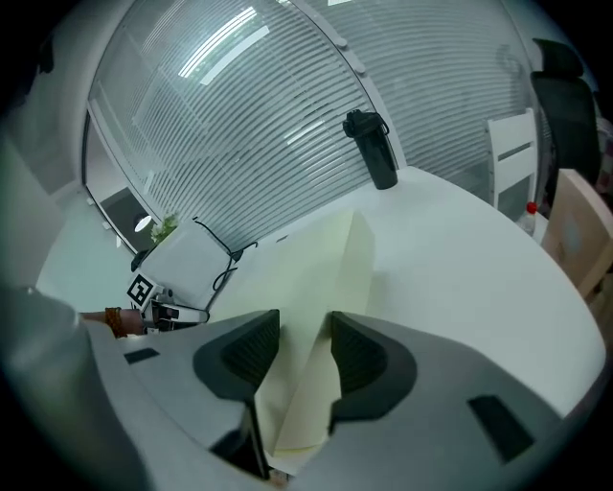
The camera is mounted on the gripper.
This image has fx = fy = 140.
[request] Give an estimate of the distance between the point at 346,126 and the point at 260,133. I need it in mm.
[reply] Somewhere around 284 mm.
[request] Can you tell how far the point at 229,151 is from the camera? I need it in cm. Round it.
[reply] 43 cm from the camera.
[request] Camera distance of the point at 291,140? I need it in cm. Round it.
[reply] Looks like 41 cm.
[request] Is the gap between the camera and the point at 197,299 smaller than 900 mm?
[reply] Yes.
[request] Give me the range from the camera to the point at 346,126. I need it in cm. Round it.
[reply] It's about 28 cm away.
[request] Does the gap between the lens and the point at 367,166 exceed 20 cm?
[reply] Yes.
